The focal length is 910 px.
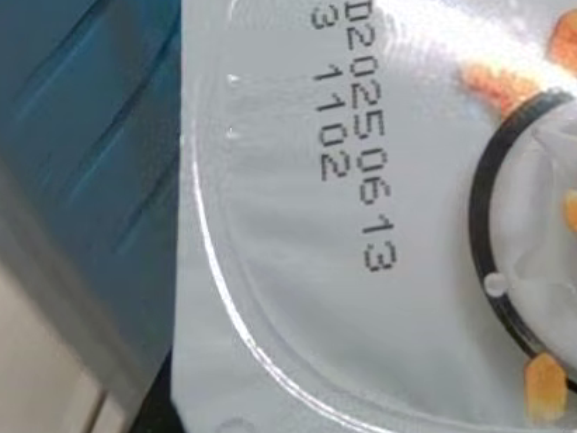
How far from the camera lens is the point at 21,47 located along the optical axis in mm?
287

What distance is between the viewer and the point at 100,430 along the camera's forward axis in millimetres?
472

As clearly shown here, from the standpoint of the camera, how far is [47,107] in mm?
302

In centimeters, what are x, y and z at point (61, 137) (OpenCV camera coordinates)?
(-7.3, -2.6, 31.0)

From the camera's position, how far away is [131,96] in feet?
1.099

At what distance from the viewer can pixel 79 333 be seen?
363mm

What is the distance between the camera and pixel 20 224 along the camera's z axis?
309 millimetres

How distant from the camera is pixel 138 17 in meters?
0.328

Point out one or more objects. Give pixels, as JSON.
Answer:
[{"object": "lid", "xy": [552, 160]}]

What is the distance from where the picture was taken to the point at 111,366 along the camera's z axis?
0.382 m
